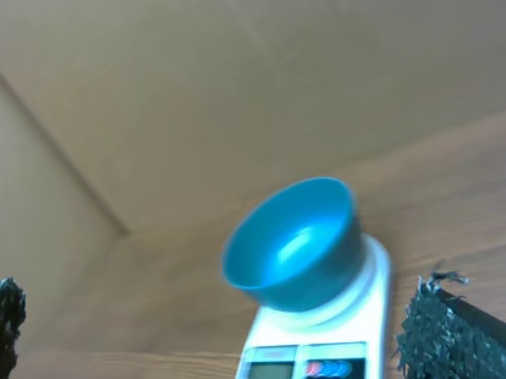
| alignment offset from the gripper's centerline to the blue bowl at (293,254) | right by 0.091 metres; down by 0.246 metres |
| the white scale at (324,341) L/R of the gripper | right |
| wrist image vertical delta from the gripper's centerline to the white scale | down by 0.254 metres |
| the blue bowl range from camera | 0.497 metres |
